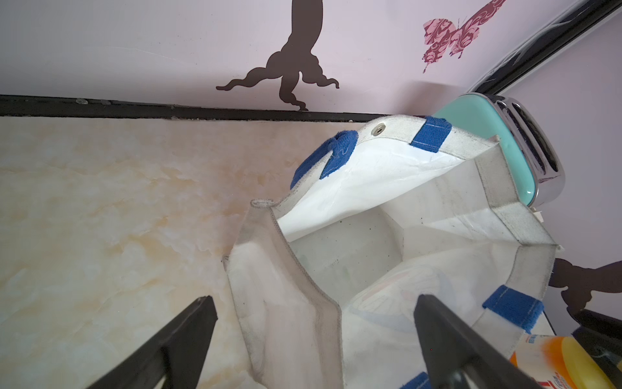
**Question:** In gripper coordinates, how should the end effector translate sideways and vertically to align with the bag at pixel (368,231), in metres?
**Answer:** 0.109 meters to the right; 0.180 meters down

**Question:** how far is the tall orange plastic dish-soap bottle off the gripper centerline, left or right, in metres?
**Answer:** 0.274 meters to the right

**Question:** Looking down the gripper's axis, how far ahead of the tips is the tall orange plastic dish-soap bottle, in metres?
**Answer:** 0.076 meters

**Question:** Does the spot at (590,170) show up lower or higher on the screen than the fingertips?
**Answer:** higher

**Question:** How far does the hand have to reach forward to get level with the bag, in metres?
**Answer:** 0.283 meters

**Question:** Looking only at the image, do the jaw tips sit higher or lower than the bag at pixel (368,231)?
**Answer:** lower

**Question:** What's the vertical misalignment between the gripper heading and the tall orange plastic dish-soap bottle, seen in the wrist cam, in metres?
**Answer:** 0.190 meters down

